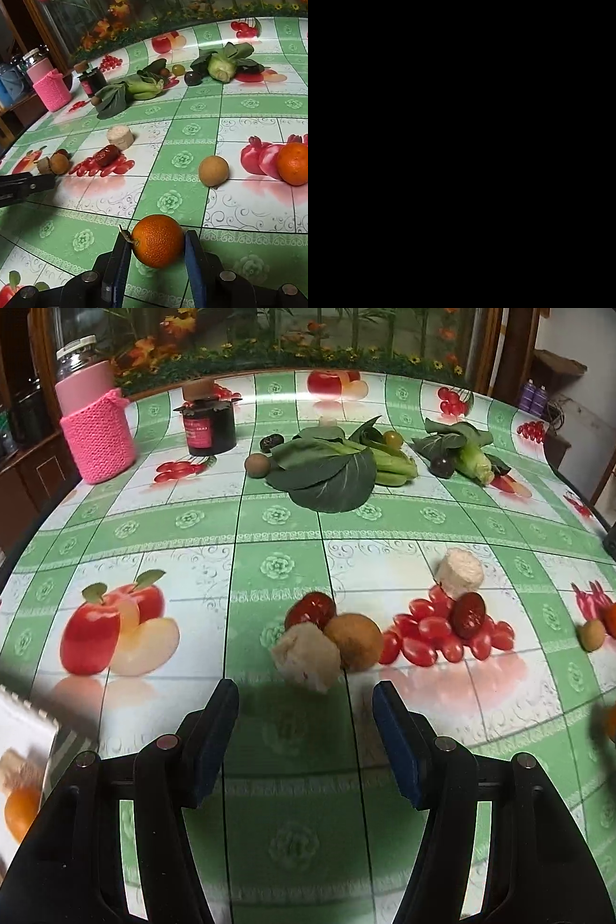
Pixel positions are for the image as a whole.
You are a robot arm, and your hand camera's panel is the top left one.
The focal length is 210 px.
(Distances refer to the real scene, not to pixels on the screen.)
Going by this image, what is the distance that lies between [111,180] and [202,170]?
9.7cm

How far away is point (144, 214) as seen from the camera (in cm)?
16.4

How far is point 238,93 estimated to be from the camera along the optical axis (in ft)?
0.89

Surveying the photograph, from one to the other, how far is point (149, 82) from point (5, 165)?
0.36 meters

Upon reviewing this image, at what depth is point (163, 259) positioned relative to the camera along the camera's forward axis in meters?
0.10

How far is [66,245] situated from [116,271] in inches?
4.41

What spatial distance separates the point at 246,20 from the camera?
14.66 inches

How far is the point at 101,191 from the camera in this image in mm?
203

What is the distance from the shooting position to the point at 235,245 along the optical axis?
0.392 ft

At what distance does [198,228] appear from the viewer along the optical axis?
0.14 metres

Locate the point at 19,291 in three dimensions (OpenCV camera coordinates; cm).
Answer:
(-5.4, 5.2, 5.6)

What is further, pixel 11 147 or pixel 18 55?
pixel 18 55

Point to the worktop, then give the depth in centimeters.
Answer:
(304, 241), 10.1 centimeters

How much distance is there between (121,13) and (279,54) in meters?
1.05

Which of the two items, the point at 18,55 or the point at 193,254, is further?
the point at 18,55

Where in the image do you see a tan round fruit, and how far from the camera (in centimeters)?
[214,170], 15.3 centimeters

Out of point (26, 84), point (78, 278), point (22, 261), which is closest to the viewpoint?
point (78, 278)

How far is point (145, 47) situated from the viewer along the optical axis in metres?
0.51

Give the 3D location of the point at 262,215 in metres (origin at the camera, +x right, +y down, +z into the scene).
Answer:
(0.077, 0.041, 0.128)
